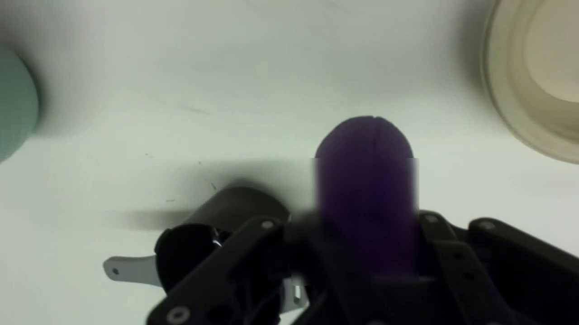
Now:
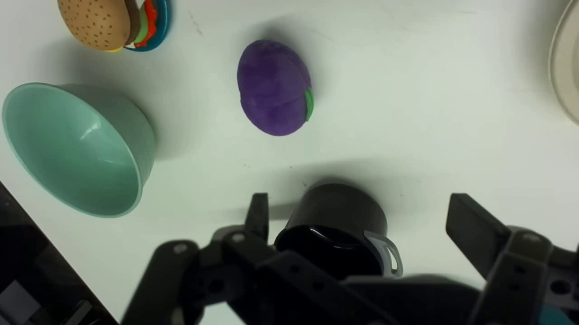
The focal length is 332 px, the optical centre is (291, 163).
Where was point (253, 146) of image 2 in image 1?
[157, 131]
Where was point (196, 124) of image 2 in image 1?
[94, 94]
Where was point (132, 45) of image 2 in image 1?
out of view
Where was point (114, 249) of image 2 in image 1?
out of view
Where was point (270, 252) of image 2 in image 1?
on the gripper
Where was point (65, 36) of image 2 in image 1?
out of view
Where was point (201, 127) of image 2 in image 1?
[98, 99]
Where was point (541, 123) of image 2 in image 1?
[477, 138]
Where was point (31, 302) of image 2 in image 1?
out of view
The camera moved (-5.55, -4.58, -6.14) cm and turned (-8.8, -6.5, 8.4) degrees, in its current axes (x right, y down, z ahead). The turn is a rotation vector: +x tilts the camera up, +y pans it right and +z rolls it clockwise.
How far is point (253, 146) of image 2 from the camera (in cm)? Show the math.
Match in image 1: (157, 131)
Lens distortion: small
Corrected for the turn = (157, 131) rotated by (8.8, 6.5, -8.4) degrees = (190, 98)
Shift in x = 190 - 253 = -63 px
Pixels from centre = 190 - 291 = -101 px
Depth = (focal length * move right - pixels from centre * move ahead) / shift = (332 * (-5.55) - (-101) * (-6.14)) / (-63) = (-1842.6 - 620.14) / (-63) = -2462.74 / (-63) = 39.1 cm
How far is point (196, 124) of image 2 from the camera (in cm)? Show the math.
Match in image 1: (94, 94)
Lens distortion: small
Corrected for the turn = (94, 94) rotated by (8.8, 6.5, -8.4) degrees = (125, 72)
Shift in x = 125 - 196 = -71 px
Pixels from centre = 125 - 291 = -166 px
Depth = (focal length * move right - pixels from centre * move ahead) / shift = (332 * (-5.55) - (-166) * (-6.14)) / (-71) = (-1842.6 - 1019.24) / (-71) = -2861.84 / (-71) = 40.3 cm
